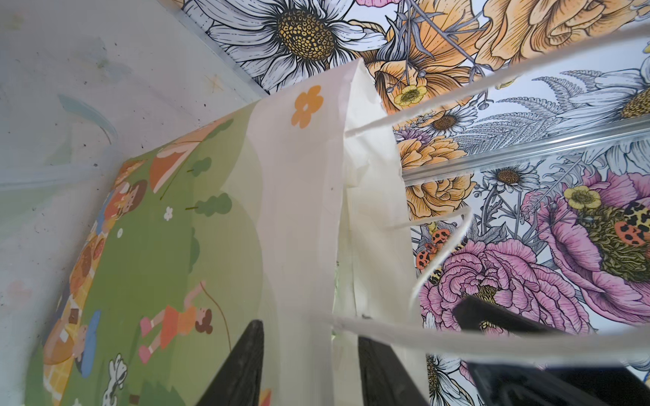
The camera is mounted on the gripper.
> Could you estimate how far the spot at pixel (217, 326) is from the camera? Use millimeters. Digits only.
129
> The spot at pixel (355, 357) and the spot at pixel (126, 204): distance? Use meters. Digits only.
0.203
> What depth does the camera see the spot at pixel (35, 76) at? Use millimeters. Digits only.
209
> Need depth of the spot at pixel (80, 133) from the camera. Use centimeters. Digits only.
23.2
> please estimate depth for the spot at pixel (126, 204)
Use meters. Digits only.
0.190
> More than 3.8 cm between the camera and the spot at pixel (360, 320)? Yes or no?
Yes.
